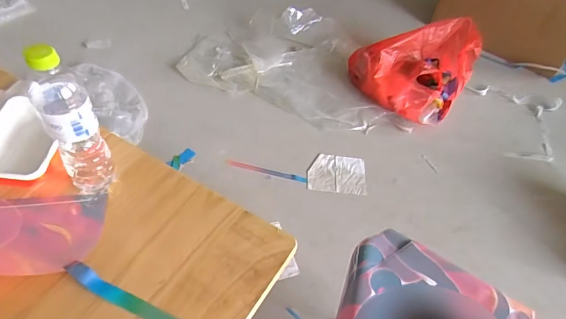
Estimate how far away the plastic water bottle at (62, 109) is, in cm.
49.3
